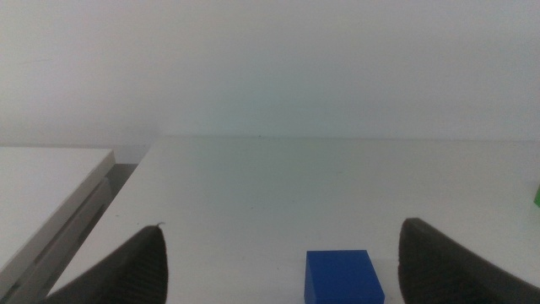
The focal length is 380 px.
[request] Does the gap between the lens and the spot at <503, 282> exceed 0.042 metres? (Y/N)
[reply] Y
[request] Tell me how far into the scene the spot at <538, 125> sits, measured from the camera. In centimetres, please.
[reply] Estimated at 62 centimetres.
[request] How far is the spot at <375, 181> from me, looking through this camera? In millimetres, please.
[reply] I'd estimate 516 millimetres.
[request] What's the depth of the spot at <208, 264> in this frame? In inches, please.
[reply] Depth: 15 inches.
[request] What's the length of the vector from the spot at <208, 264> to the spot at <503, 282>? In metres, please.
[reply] About 0.33 metres, straight-line.
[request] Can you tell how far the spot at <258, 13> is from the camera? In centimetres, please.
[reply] It's roughly 55 centimetres from the lens.
